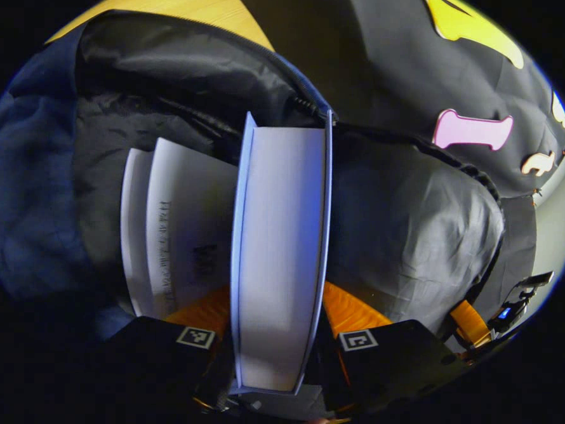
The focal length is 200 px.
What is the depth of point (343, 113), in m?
0.395
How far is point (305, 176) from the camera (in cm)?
10.0
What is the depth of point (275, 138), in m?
0.104
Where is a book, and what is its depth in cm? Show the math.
Location: (284, 171)
Endpoints: (231, 250), (326, 255)
Size in the image = sqrt((326 - 231)^2 + (255 - 250)^2) = 95 px
Real size: about 4.6 cm
Distance from the camera = focal length * real size / size in the image = 200 * 4.6 / 95 = 9.7 cm
